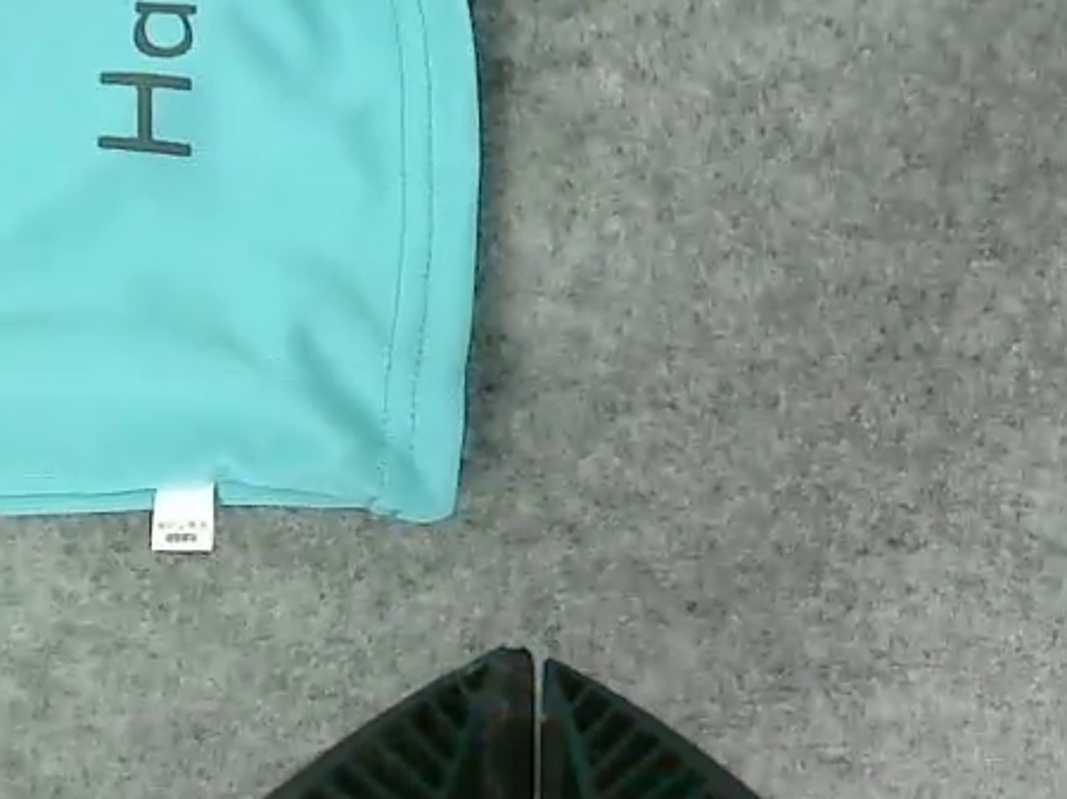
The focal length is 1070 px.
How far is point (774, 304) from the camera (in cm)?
26.8
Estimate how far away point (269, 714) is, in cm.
26.9
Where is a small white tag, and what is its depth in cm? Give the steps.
Pixel: (186, 518)
Edge pixels: (182, 484), (182, 551)
Size in pixels = 551 - 484 = 67 px
Physical size: about 1.6 cm
Distance from the camera = focal length * physical size / size in pixels = 1070 * 1.6 / 67 = 25.6 cm
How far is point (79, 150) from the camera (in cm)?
23.7
